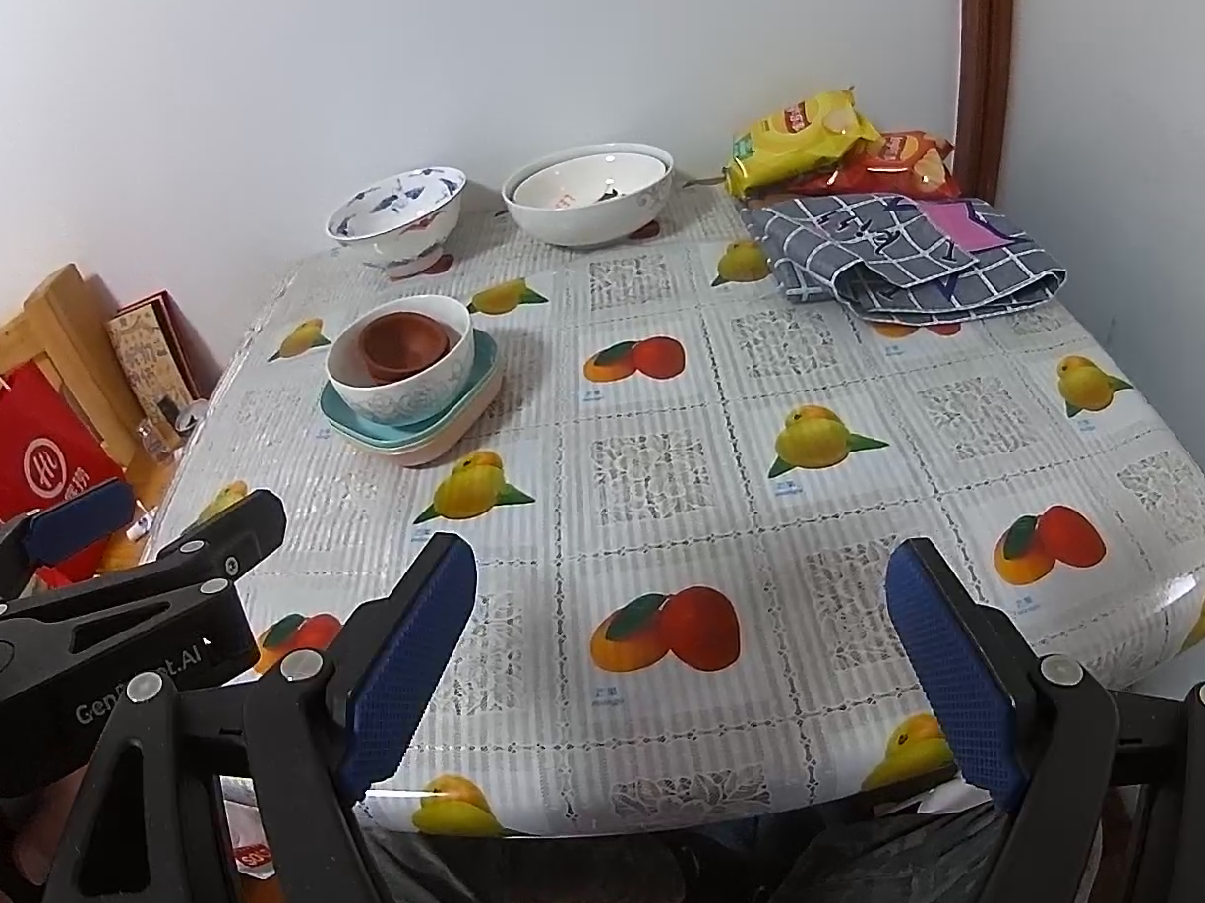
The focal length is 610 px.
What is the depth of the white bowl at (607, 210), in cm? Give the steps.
Actual size ≈ 17.7 cm
Opposite edges: (509, 211), (673, 178)
Size in pixels = √((673 − 509)² + (211 − 178)²) = 167 px
Distance from the camera = focal length × actual size / size in pixels = 610 × 17.7 / 167 = 64.7 cm
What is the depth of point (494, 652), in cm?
31.5
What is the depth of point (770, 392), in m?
0.461
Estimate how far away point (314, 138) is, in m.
0.656
